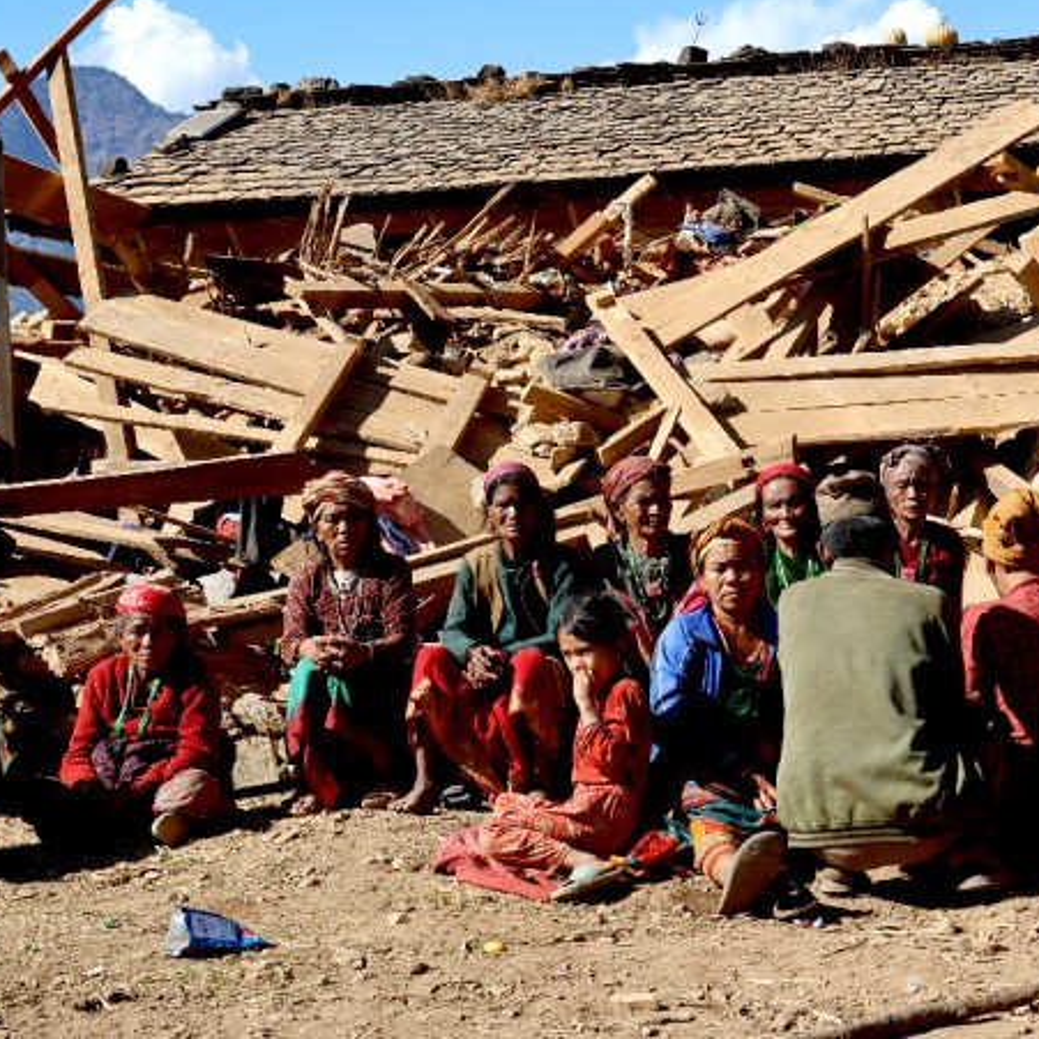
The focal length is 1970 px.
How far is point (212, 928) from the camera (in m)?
5.586
